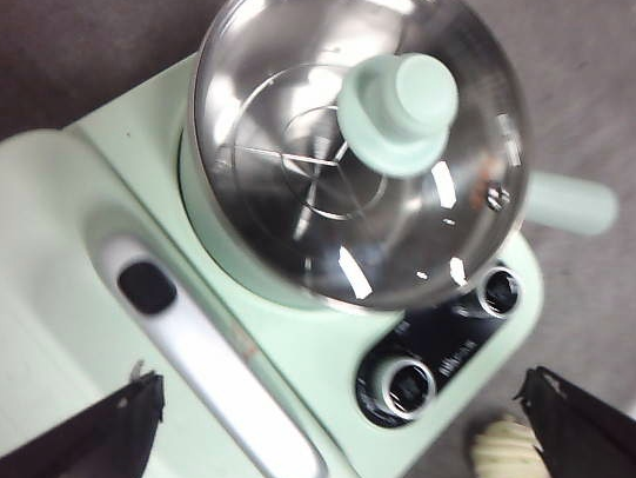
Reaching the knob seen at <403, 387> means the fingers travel 0.031 meters right, 0.100 meters down and 0.147 meters forward.
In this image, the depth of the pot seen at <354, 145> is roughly 0.207 meters.
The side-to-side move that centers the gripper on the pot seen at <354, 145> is 0.002 meters right.
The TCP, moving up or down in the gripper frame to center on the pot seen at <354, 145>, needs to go 0.040 meters up.
